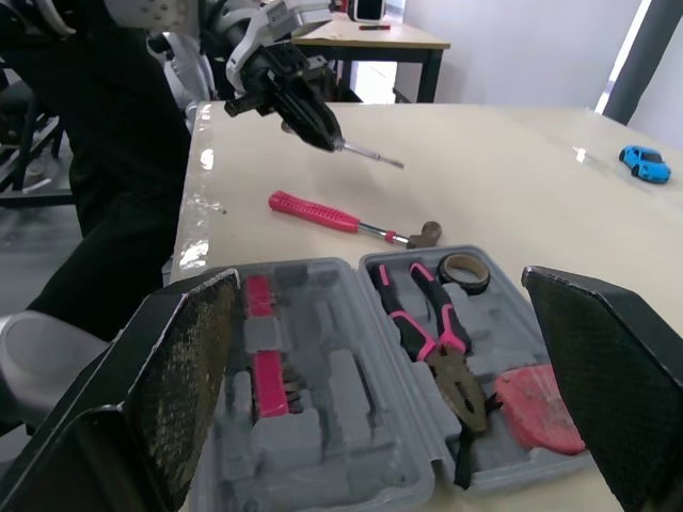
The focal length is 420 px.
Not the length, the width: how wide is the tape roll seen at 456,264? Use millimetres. Around 42 mm, I'd say.
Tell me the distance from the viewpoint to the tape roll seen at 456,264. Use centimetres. Somewhere near 34.7 cm.
